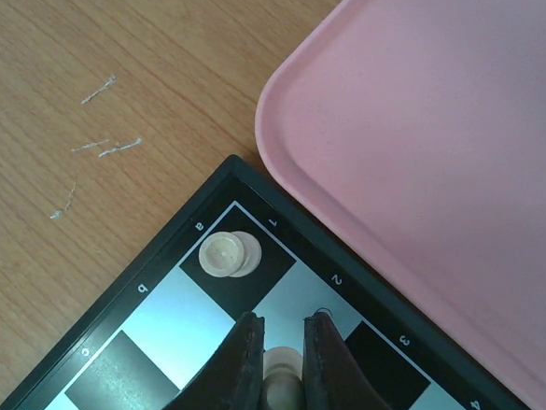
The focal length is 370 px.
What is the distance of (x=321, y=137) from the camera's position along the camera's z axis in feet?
0.51

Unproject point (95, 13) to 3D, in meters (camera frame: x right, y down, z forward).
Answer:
(-0.084, -0.091, 0.174)

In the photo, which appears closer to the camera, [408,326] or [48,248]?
[408,326]

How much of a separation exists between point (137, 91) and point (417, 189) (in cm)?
13.1

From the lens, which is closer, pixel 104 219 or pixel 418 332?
pixel 418 332

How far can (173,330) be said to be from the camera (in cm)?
13.6

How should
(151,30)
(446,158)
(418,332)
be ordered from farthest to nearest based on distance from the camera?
(151,30) > (446,158) > (418,332)

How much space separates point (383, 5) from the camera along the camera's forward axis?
0.16 metres

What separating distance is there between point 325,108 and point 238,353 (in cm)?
11.5

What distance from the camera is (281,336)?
0.13 metres

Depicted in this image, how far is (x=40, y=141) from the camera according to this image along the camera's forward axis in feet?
0.55

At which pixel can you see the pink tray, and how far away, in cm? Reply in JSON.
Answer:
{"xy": [450, 120], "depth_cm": 15.0}

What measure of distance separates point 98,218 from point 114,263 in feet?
0.07

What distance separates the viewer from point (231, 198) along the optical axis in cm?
14.0

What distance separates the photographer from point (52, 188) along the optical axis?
16.6 centimetres

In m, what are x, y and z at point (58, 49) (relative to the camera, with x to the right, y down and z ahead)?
(-0.102, -0.073, 0.174)

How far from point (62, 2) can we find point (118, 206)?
0.344 ft

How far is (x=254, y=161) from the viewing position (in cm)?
15.8
